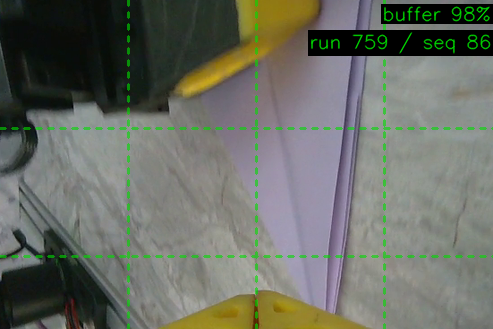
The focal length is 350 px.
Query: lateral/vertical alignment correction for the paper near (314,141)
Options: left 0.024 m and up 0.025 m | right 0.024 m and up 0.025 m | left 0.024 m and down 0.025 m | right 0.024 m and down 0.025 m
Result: right 0.024 m and up 0.025 m
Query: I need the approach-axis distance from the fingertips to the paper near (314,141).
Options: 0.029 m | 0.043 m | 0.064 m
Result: 0.064 m
